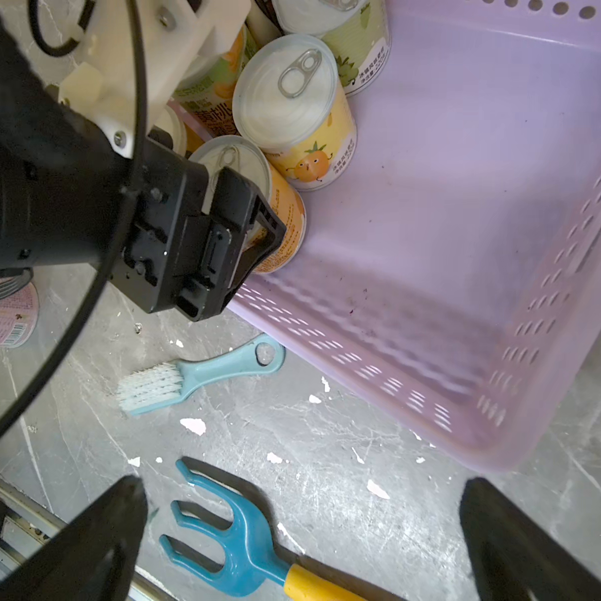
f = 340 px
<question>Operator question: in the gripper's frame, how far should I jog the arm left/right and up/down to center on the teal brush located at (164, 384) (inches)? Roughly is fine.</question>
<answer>Shift 4 in left and 4 in down.</answer>
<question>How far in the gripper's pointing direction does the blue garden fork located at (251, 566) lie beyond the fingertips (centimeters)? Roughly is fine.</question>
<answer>Something like 8 cm.</answer>
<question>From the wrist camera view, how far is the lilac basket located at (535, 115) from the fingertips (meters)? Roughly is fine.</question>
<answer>Roughly 0.27 m.</answer>
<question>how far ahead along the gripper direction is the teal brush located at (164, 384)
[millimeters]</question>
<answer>166 mm.</answer>
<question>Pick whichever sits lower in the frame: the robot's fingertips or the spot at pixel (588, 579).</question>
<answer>In the frame, the spot at pixel (588, 579) appears lower than the robot's fingertips.</answer>
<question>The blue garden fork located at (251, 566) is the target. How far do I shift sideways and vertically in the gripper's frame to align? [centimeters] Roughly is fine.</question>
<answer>Go 3 cm left and 18 cm down.</answer>
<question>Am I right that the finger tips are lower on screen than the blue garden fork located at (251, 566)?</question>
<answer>No.</answer>
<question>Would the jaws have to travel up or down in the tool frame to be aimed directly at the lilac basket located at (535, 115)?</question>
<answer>It's up in the gripper's frame.</answer>
